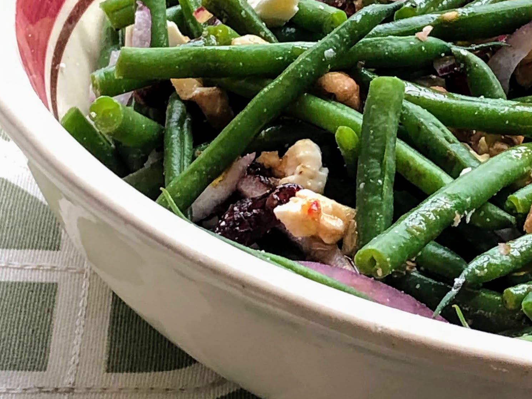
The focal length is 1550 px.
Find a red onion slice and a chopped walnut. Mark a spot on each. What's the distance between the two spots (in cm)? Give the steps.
Red onion slice: at (374, 289), depth ≈ 31.6 cm
Chopped walnut: at (315, 216), depth ≈ 32.3 cm
Offset across the image ≈ 1.9 cm
Depth offset = 32.3 - 31.6 = 0.7 cm
Distance = √(offset across the image² + depth offset²) = √(1.9² + 0.7²) = 2.0 cm
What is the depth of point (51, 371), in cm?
33.4
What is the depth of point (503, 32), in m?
0.370
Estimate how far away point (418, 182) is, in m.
0.334
